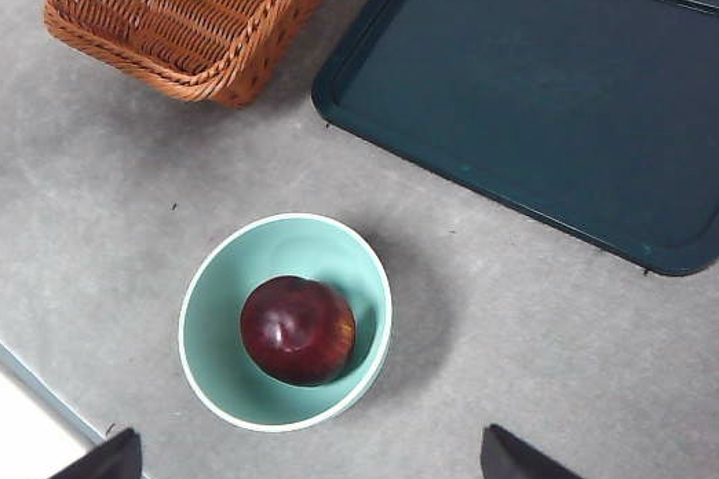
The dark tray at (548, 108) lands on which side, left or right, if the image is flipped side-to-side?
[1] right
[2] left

[2]

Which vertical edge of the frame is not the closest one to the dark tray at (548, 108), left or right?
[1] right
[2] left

[2]

